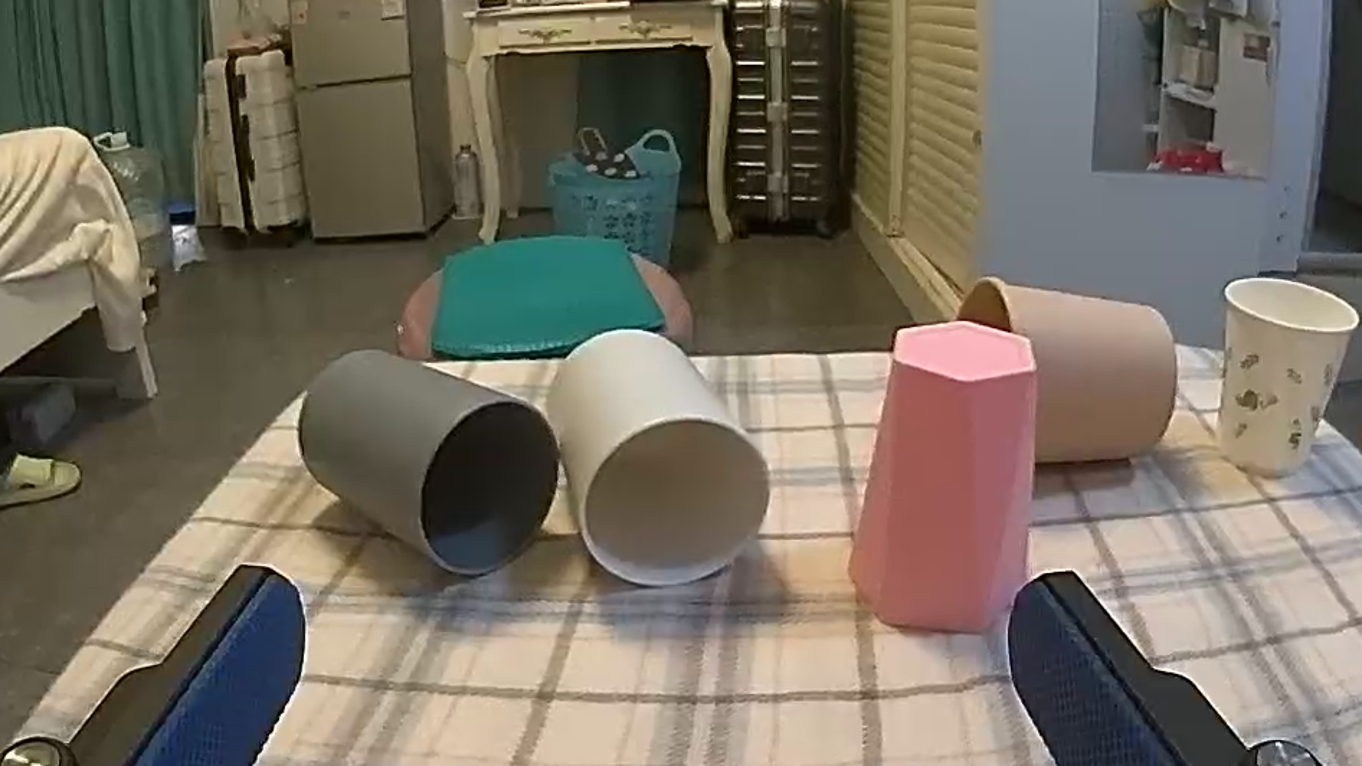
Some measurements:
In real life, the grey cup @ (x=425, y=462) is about 113 mm long.
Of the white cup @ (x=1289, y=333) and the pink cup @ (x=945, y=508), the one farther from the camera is the white cup.
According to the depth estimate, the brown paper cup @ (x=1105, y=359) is 348 mm from the camera.
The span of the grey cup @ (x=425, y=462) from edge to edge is 65 mm.
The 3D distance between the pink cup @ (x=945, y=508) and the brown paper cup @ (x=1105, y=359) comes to 130 mm.
